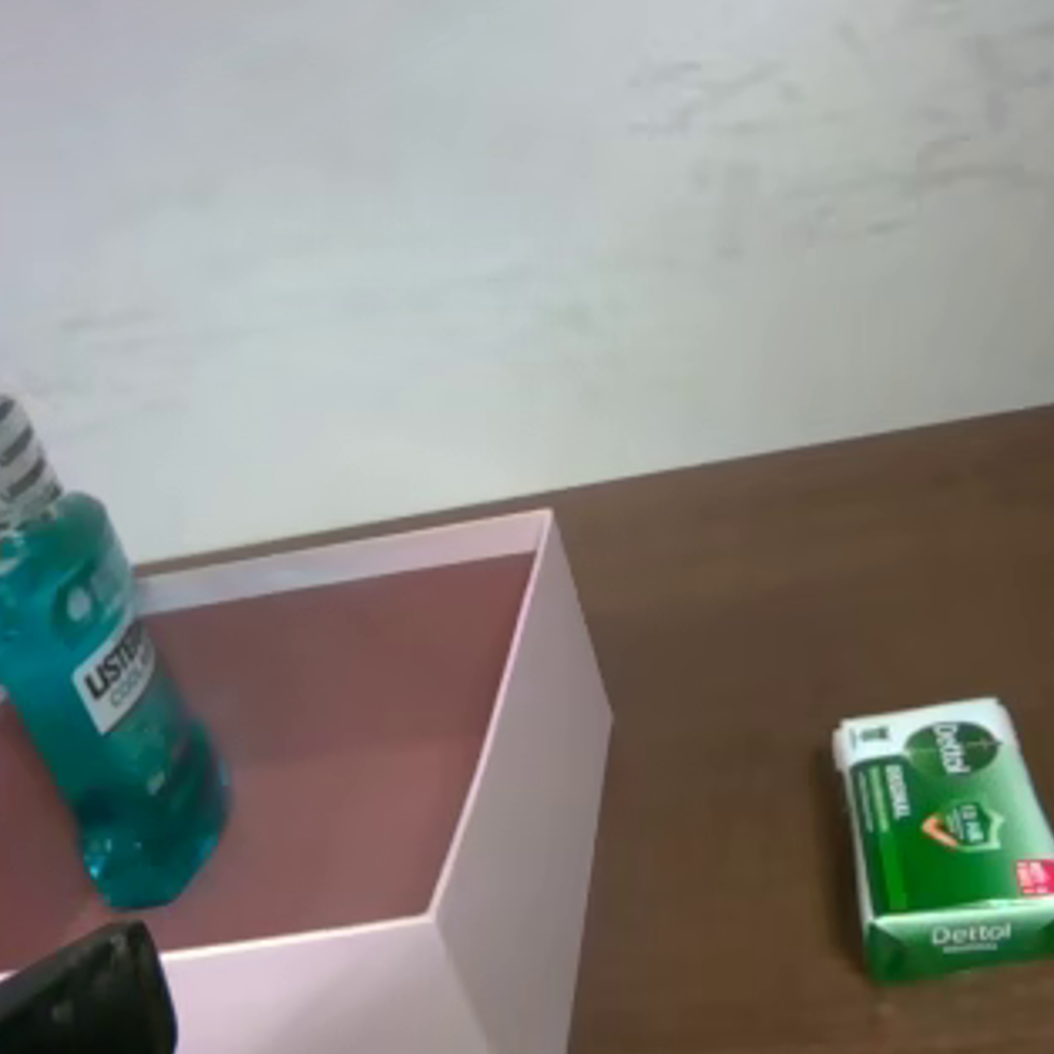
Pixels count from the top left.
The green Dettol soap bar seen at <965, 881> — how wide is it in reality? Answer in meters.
0.053 m.

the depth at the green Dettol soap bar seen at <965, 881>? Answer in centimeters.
28.9 cm.

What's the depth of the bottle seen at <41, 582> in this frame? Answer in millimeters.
329 mm.

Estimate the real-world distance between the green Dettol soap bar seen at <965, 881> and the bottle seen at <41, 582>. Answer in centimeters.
28.4 cm.

